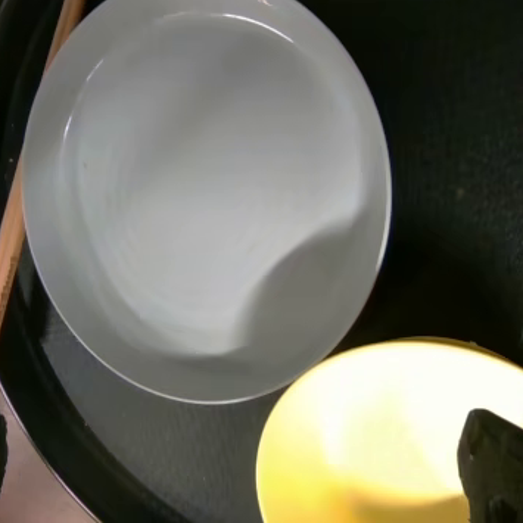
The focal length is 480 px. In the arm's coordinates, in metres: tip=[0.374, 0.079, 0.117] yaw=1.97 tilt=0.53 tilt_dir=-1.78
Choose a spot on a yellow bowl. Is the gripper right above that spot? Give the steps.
Yellow bowl: at (357, 454)
Where the gripper would land: (343, 316)
Gap right in the picture ≈ 0.005 m
Gap up in the picture ≈ -0.066 m
Picture right, in the arm's axes = (cos(yaw), sin(yaw)) = (cos(1.97), sin(1.97)) = (-0.389, 0.921)
Picture up, in the arm's axes = (-sin(yaw), cos(yaw)) = (-0.921, -0.389)
Move = gap right * picture right + gap up * picture up = 0.005 * (-0.389, 0.921) + (-0.066) * (-0.921, -0.389) = (0.059, 0.030) m
Target = tip + move = (0.374, 0.079) + (0.059, 0.030) = (0.433, 0.109) m
Length of the move = sqrt(0.059^2 + 0.030^2) = 0.066 m
Lined up (within 0.02 m)? 0.066 >= 0.02, so no
